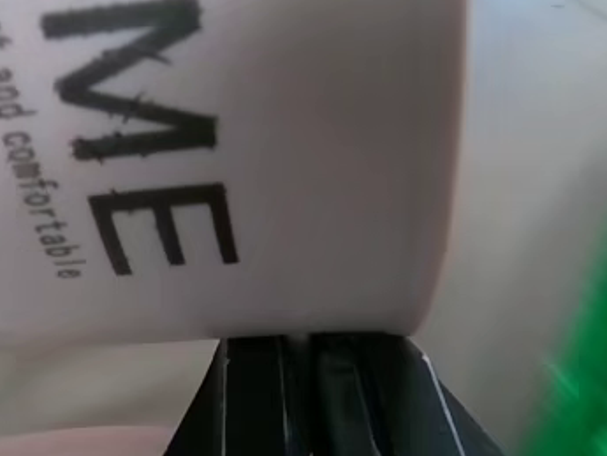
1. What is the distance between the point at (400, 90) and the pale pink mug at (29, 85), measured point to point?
approximately 3.3 cm
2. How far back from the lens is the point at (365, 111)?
approximately 6.3 cm
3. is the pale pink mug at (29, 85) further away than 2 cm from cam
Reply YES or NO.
YES
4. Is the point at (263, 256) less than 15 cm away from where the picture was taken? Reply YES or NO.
YES
